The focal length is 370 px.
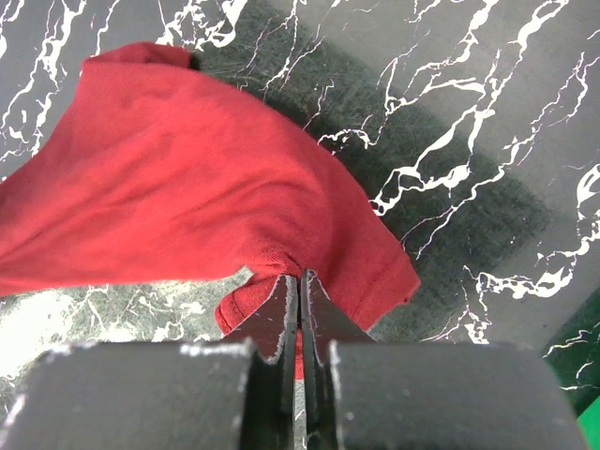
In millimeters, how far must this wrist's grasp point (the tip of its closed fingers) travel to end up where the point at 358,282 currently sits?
63

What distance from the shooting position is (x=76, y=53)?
12.91 inches

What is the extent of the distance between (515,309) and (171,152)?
27.9 cm

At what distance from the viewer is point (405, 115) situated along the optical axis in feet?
0.906

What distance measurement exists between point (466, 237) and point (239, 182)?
175 millimetres

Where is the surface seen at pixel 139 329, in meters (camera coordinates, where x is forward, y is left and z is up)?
(0.356, 0.160, -0.098)

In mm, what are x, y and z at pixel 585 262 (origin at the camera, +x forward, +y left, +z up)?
(264, -205, -25)

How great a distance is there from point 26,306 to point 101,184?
21.6cm

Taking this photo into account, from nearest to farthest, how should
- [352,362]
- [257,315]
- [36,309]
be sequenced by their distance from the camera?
[352,362]
[257,315]
[36,309]

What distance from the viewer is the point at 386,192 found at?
0.942ft

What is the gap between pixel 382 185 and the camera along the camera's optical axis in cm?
28.7

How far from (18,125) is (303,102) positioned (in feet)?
0.930

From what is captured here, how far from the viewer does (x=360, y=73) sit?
0.915 ft

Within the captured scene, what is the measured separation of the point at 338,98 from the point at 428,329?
0.646 feet

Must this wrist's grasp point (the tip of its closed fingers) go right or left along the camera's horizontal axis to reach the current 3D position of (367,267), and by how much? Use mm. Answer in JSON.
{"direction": "right", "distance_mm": 38}

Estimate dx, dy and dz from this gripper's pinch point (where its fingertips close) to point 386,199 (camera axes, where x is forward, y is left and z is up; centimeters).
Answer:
(13.9, -6.7, 4.3)

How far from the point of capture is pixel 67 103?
337mm

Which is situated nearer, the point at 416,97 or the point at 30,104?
the point at 416,97

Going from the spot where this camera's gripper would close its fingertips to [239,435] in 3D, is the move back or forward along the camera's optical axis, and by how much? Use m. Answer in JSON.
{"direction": "back", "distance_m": 0.115}

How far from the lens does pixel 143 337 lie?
1.167 feet

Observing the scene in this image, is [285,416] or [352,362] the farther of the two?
[285,416]

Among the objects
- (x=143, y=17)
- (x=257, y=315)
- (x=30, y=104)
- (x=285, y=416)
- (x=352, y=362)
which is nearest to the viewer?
(x=352, y=362)

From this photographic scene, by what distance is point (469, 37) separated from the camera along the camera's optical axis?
0.259 metres

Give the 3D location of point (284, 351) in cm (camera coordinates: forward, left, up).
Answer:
(7.2, 0.4, -2.4)

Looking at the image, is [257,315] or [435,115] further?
[435,115]

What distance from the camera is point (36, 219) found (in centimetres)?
28.6

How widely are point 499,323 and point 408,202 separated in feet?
0.386
